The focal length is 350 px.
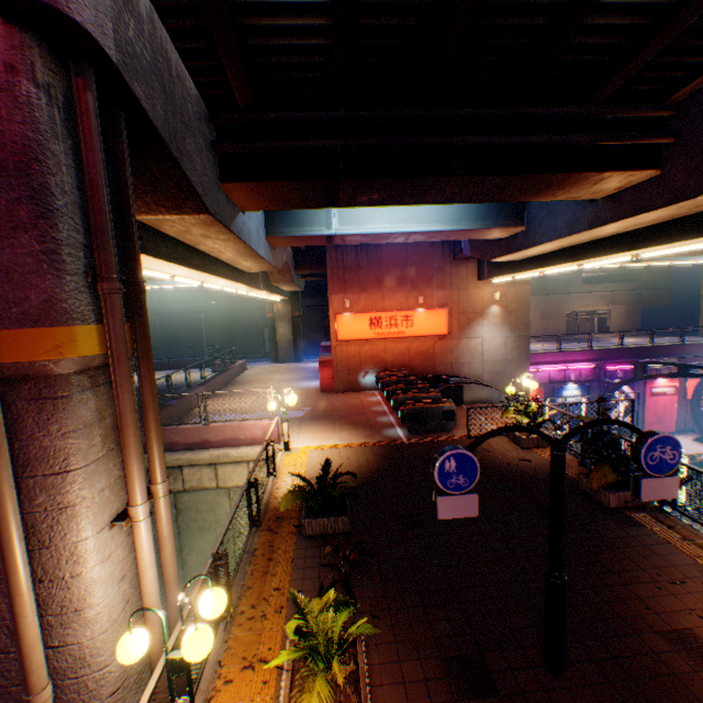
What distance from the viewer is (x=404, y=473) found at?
10453 millimetres

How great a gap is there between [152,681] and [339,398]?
16171 millimetres

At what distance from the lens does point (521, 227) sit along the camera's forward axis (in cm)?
1329

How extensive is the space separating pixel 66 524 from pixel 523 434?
12118 millimetres

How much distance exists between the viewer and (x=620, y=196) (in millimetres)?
8922

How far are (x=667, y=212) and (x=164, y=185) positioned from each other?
424 inches

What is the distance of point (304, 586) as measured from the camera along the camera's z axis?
21.0 ft

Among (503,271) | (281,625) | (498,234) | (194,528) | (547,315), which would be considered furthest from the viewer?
(547,315)

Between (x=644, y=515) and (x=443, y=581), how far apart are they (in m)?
5.17

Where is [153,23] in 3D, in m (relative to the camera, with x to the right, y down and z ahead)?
(-2.59, -4.28, 4.59)

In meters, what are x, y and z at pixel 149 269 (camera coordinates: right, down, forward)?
(-5.00, -2.03, 8.71)

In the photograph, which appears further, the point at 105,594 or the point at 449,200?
the point at 449,200

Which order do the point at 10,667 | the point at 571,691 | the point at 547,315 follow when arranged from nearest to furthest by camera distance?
the point at 10,667, the point at 571,691, the point at 547,315

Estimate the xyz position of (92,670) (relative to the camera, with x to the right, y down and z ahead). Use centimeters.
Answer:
(-292, 360, 396)

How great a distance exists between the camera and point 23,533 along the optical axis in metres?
3.47

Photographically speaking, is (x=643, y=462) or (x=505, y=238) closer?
(x=643, y=462)

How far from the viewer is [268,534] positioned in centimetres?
792

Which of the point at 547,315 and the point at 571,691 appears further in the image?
the point at 547,315

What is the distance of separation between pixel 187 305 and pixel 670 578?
46.8 metres

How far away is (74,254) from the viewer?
3627 millimetres

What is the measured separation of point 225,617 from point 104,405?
161 inches

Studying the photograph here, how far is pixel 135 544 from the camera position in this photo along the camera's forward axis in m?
4.24

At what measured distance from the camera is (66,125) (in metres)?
3.62
